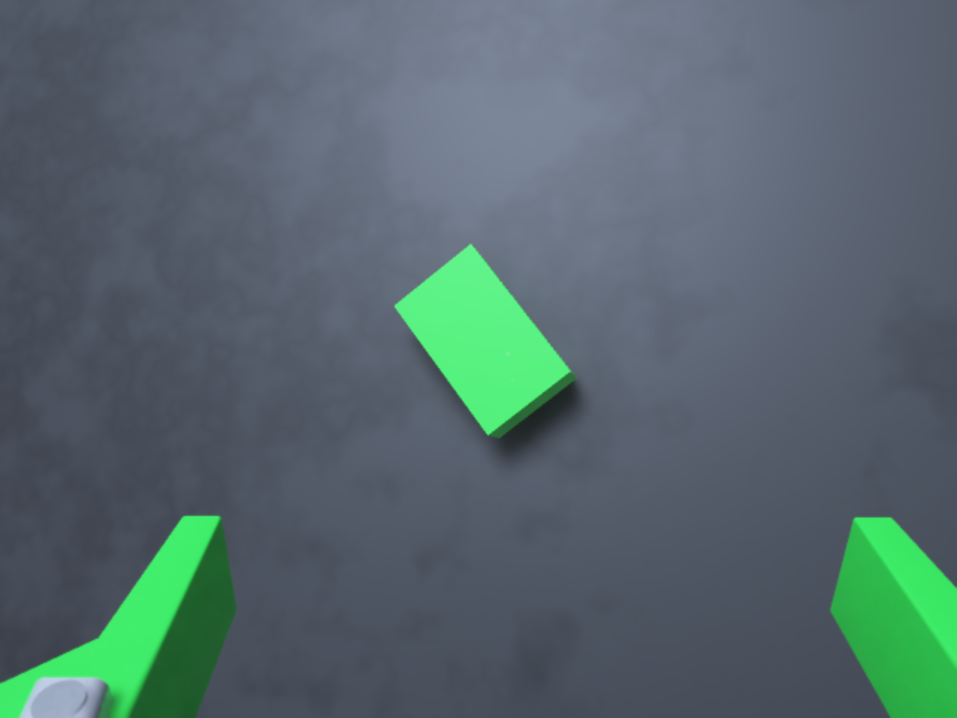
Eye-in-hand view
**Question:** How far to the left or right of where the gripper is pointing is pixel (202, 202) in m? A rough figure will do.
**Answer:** Left: 0.09 m

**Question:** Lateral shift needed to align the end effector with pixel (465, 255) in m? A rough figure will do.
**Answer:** Left: 0.01 m

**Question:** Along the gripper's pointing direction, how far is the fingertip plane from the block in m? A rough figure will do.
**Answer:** Approx. 0.11 m

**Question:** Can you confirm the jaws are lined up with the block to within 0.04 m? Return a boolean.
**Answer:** True

